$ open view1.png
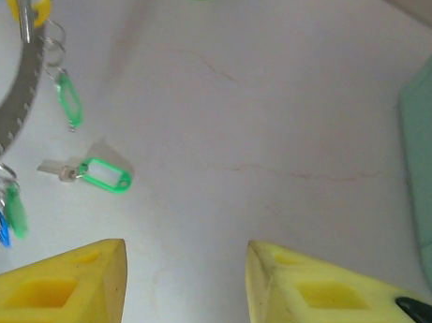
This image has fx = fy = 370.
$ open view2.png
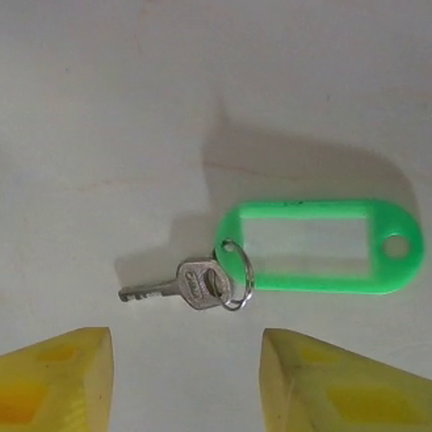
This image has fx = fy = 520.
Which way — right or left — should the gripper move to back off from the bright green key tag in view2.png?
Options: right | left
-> left
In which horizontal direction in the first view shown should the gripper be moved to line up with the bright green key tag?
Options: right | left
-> left
